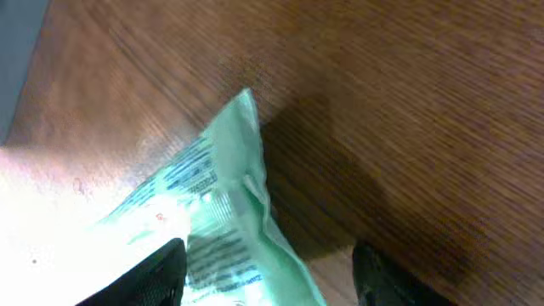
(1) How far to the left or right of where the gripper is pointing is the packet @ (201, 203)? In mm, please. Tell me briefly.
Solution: About 23 millimeters to the left, I think.
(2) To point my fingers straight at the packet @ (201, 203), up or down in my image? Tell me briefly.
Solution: Move the hand up.
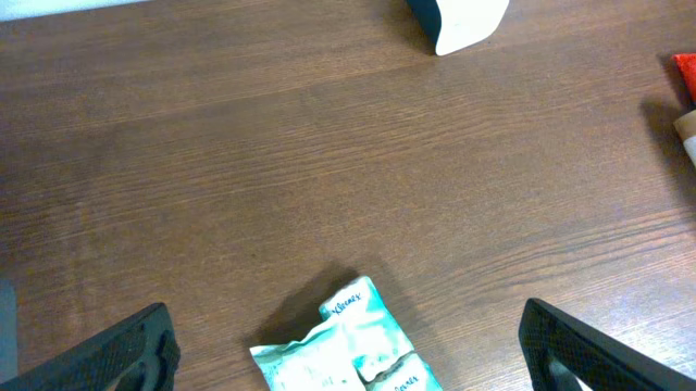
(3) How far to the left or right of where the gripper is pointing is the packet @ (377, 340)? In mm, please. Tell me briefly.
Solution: About 25 millimeters to the right, I think.
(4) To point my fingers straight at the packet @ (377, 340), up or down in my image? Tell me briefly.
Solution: Move the hand down.
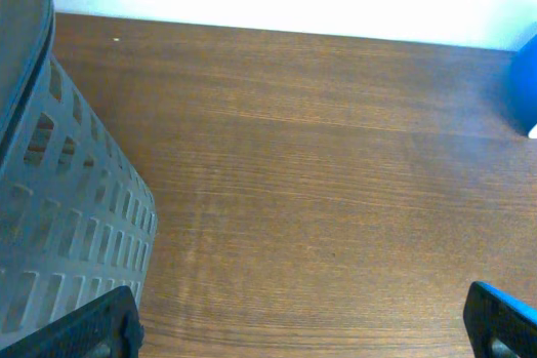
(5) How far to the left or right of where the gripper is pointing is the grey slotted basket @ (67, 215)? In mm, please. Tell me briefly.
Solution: About 139 millimeters to the left, I think.
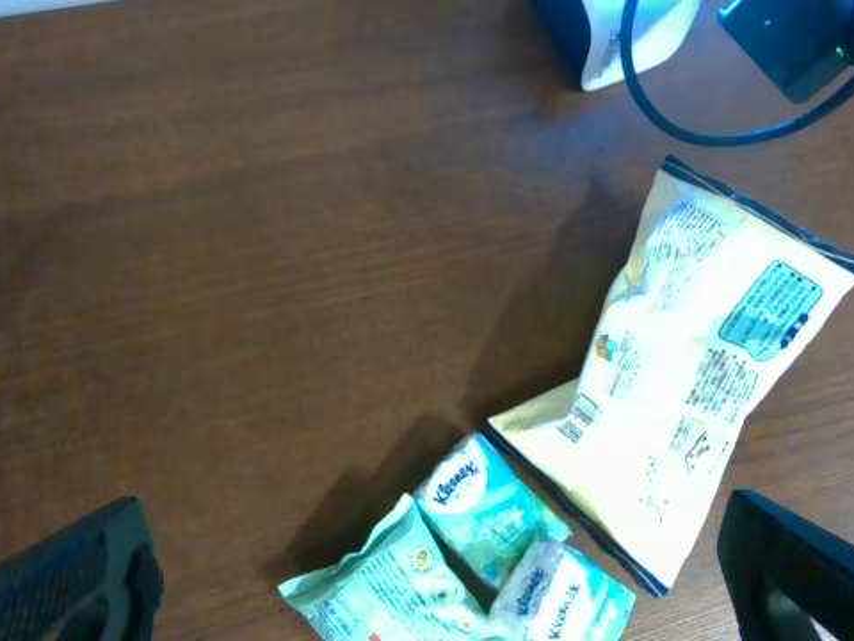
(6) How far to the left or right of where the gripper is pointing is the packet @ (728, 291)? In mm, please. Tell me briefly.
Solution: About 168 millimeters to the right, I think.
